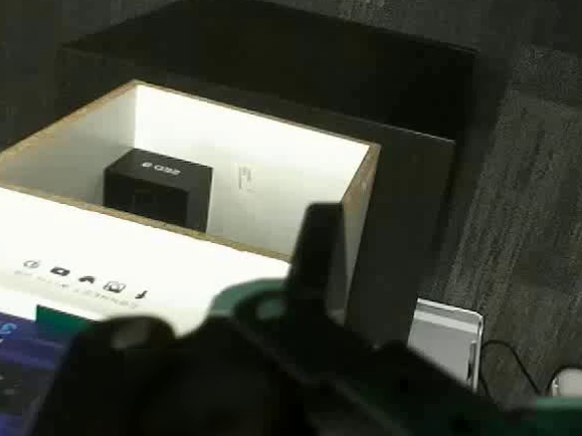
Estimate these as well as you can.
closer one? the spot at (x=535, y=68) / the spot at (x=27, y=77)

the spot at (x=535, y=68)

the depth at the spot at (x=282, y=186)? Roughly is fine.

about 832mm

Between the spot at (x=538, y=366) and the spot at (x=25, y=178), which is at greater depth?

the spot at (x=538, y=366)

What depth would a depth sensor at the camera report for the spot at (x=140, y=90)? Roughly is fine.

about 838mm

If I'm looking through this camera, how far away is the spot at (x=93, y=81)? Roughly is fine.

about 854mm

